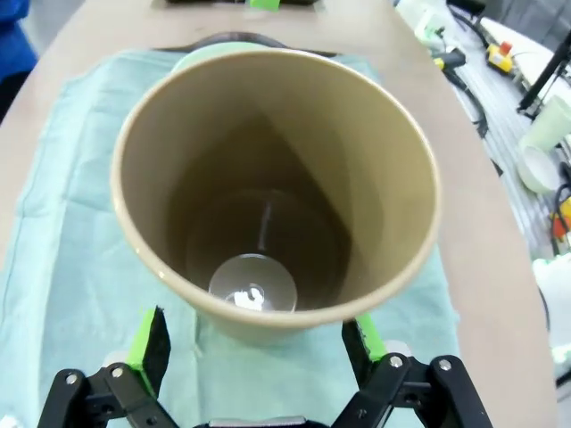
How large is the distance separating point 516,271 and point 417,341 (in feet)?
0.53

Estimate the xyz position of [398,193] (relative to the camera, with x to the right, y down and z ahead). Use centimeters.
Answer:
(3.8, -0.9, 9.9)

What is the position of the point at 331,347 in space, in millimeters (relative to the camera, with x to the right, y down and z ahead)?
(36, 87, 211)

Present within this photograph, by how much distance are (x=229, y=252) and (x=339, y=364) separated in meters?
0.11

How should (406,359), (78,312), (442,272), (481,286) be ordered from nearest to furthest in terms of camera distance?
(406,359)
(78,312)
(442,272)
(481,286)

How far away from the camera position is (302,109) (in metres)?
0.11

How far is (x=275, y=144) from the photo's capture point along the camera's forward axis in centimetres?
12.0

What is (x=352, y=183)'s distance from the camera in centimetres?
11.6

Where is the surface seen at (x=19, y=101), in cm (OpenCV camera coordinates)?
(-32.6, -15.1, 29.2)

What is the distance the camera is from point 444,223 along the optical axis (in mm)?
282

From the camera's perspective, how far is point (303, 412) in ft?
0.62

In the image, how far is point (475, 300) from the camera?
248 millimetres

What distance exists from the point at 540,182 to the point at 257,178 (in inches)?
24.39

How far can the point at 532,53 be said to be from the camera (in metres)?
0.80

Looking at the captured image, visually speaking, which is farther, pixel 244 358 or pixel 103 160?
pixel 103 160

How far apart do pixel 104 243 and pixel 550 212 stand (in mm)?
762

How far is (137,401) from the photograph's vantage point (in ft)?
0.26

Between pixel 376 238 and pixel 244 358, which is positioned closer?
pixel 376 238

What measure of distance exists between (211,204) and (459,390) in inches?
4.62

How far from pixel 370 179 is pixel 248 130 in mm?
47

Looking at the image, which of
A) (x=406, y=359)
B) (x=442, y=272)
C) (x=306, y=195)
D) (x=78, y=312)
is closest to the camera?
(x=406, y=359)

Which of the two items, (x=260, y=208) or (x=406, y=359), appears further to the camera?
(x=260, y=208)

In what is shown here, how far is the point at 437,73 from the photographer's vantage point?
0.41 meters
